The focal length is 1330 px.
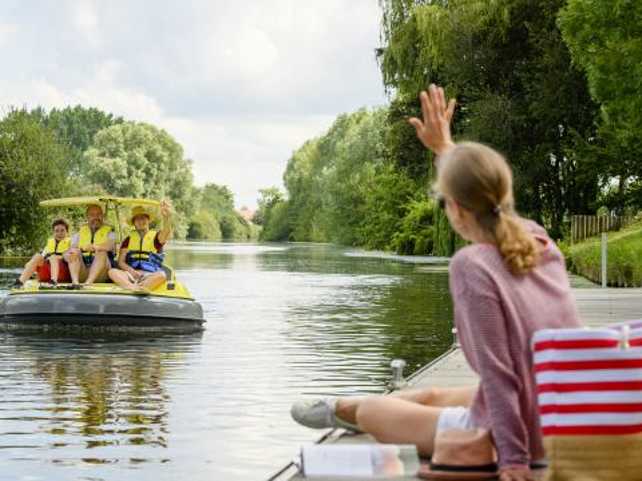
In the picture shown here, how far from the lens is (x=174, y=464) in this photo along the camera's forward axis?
7.66 meters

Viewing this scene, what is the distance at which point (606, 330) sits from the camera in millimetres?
4435

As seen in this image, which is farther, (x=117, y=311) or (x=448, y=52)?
(x=448, y=52)

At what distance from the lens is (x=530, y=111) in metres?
41.6

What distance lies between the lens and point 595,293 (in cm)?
2121

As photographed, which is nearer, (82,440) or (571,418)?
(571,418)

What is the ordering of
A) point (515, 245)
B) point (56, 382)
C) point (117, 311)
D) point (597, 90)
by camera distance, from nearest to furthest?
point (515, 245)
point (56, 382)
point (117, 311)
point (597, 90)

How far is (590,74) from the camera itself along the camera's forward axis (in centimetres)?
3026

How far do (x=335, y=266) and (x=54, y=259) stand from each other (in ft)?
95.7

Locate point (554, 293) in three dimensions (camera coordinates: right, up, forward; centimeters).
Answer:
(81, -18, 461)

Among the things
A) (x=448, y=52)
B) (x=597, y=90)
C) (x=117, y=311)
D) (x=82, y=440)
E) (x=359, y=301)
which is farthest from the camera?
(x=448, y=52)

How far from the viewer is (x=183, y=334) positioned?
56.9 ft

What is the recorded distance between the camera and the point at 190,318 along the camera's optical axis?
17805mm

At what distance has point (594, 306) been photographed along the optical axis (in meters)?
17.6

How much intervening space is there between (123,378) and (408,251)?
51820 millimetres

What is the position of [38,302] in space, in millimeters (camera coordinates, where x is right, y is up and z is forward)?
(-3730, -820, 17412)

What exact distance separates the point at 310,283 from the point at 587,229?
29.7 ft

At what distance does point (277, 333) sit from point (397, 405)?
12621mm

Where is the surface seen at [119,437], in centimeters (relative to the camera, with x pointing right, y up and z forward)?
(-131, -128, 861)

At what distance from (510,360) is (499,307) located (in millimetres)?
178

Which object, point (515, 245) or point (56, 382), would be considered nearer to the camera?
point (515, 245)

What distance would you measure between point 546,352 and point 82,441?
4.70 metres

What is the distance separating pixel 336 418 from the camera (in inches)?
227
